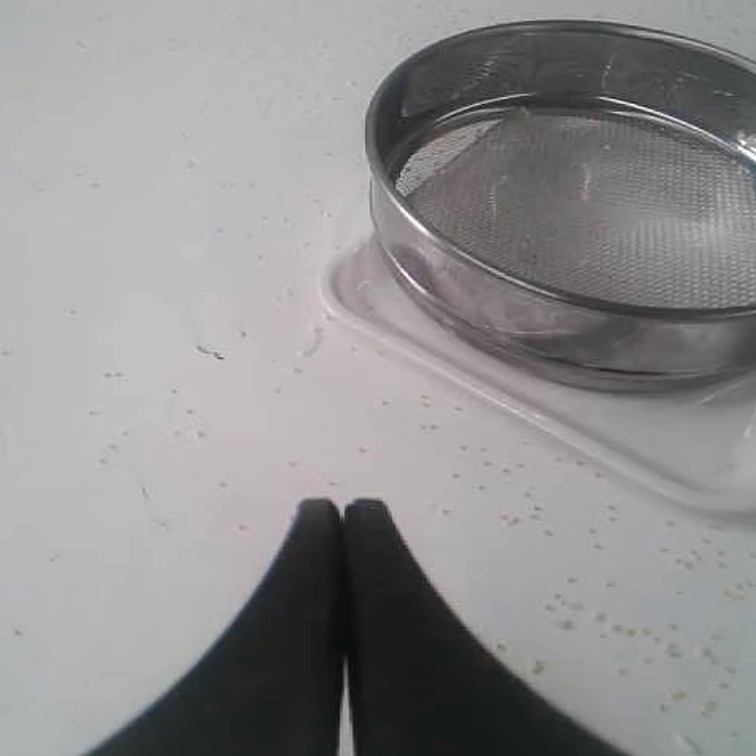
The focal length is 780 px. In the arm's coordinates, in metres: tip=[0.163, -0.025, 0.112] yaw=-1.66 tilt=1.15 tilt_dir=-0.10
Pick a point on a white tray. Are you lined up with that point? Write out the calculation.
White tray: at (715, 464)
Where the gripper would land, going straight down: below the image
Error right in the image ≈ 0.135 m
Error up in the image ≈ 0.104 m
Image right, in the arm's axes = (cos(yaw), sin(yaw)) = (cos(-1.66), sin(-1.66)) = (-0.089, -0.996)
Image up, in the arm's axes = (-sin(yaw), cos(yaw)) = (0.996, -0.089)
Move = error right * image right + error up * image up = 0.135 * (-0.089, -0.996) + 0.104 * (0.996, -0.089) = (0.092, -0.144) m
New position = tip + move = (0.163, -0.025) + (0.092, -0.144) = (0.255, -0.169) m
Length of the move = sqrt(0.092^2 + (-0.144)^2) = 0.171 m
Lined up (within 0.02 m)? 0.171 >= 0.02, so no
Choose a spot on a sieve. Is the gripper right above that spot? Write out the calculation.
Sieve: at (602, 201)
Where the gripper would land, going straight down: below the image
Error right in the image ≈ 0.129 m
Error up in the image ≈ 0.251 m
Image right, in the arm's axes = (cos(yaw), sin(yaw)) = (cos(-1.66), sin(-1.66)) = (-0.089, -0.996)
Image up, in the arm's axes = (-sin(yaw), cos(yaw)) = (0.996, -0.089)
Move = error right * image right + error up * image up = 0.129 * (-0.089, -0.996) + 0.251 * (0.996, -0.089) = (0.239, -0.151) m
New position = tip + move = (0.163, -0.025) + (0.239, -0.151) = (0.402, -0.176) m
Length of the move = sqrt(0.239^2 + (-0.151)^2) = 0.283 m
Lined up (within 0.02 m)? 0.283 >= 0.02, so no
